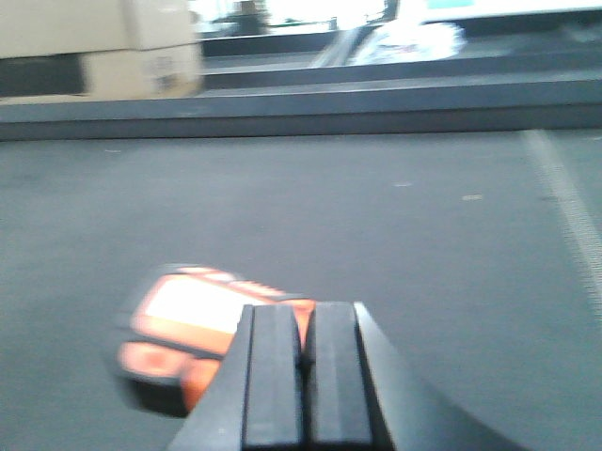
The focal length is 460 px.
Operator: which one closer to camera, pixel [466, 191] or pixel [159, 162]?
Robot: pixel [466, 191]
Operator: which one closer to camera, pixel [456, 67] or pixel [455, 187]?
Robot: pixel [455, 187]
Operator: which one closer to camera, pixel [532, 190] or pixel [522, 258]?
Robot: pixel [522, 258]
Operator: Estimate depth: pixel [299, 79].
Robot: roughly 1051mm
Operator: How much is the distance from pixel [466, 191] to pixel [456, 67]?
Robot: roughly 450mm
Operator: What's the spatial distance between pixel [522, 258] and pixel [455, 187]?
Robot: roughly 163mm
